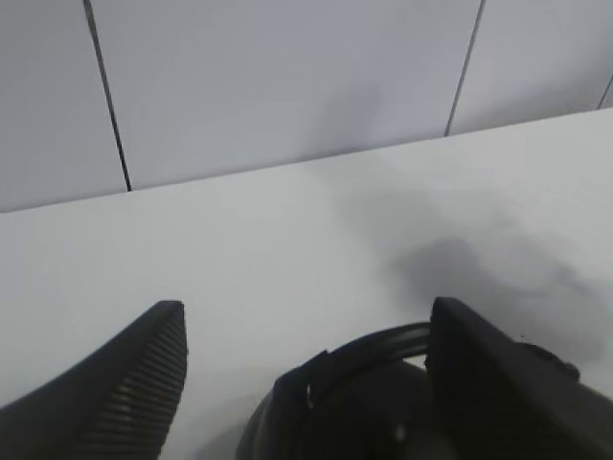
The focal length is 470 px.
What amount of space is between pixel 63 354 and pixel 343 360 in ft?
0.83

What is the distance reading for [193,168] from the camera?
20.50 inches

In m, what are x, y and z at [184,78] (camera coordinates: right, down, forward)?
(-0.114, -0.125, 0.452)

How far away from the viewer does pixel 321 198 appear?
51.4 cm

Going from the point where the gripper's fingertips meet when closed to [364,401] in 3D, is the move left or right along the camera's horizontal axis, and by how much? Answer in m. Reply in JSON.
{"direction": "right", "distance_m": 0.027}

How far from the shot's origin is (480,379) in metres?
0.09

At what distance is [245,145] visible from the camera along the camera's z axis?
52.9 centimetres

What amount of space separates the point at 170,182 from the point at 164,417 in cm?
43.8

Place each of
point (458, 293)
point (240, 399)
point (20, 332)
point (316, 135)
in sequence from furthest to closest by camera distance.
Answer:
point (316, 135), point (458, 293), point (20, 332), point (240, 399)

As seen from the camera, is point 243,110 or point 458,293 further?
point 243,110

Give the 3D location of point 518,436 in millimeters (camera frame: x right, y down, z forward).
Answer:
(34, 36, 76)

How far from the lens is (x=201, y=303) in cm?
39.4

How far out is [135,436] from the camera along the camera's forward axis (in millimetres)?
89

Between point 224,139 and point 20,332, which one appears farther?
point 224,139

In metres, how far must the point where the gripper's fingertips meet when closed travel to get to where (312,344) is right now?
0.26

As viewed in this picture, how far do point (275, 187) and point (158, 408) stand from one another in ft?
1.42

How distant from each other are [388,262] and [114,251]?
0.25 metres

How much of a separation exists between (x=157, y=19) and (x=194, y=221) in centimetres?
18.9

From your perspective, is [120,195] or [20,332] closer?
[20,332]

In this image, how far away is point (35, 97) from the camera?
1.350 feet

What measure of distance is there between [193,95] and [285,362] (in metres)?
0.27

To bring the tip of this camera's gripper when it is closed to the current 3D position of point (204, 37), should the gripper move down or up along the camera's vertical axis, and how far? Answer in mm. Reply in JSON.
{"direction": "up", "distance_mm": 189}

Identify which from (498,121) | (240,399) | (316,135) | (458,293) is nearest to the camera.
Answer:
(240,399)

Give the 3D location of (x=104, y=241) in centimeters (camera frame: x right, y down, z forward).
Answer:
(-18.8, 3.0, 44.9)

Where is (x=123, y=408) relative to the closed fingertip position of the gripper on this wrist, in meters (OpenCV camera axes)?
(-0.031, 0.003, -0.038)

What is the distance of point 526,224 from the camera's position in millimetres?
489

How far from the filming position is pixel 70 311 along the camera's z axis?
0.38 metres
